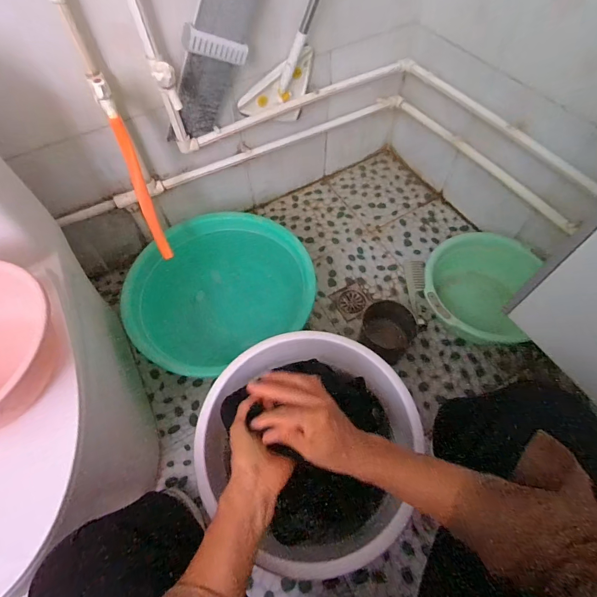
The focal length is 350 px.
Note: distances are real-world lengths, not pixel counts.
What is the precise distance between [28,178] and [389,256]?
3.276 ft

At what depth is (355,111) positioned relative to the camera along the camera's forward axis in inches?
45.24

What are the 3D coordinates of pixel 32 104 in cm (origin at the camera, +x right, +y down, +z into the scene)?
(-58.1, -42.4, 76.0)

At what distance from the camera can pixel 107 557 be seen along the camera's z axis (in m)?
0.436

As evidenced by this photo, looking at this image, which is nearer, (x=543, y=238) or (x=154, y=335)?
(x=154, y=335)

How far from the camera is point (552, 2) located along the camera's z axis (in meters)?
0.825

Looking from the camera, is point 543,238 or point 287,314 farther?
point 543,238

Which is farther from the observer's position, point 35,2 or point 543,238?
point 543,238

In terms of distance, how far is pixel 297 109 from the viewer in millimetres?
1022

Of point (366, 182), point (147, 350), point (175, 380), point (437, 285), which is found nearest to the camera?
point (147, 350)

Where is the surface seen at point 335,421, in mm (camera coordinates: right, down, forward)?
(44, 148, 430)

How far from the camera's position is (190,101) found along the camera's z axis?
0.839 m

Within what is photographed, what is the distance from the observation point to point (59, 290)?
0.630 metres

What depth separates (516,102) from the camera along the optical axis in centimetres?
98.0

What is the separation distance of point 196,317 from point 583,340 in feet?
2.579

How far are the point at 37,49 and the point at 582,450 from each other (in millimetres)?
1496

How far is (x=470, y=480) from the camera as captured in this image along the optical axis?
0.406 metres

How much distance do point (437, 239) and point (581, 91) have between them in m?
0.502

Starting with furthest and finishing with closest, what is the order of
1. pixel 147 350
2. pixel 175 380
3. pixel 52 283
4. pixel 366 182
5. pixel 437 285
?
1. pixel 366 182
2. pixel 437 285
3. pixel 175 380
4. pixel 147 350
5. pixel 52 283

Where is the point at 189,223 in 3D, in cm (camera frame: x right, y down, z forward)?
(-30.2, -20.8, 97.8)

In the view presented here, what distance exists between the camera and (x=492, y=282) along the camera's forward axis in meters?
1.064

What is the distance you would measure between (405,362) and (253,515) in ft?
2.226

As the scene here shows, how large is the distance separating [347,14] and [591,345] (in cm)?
93.6
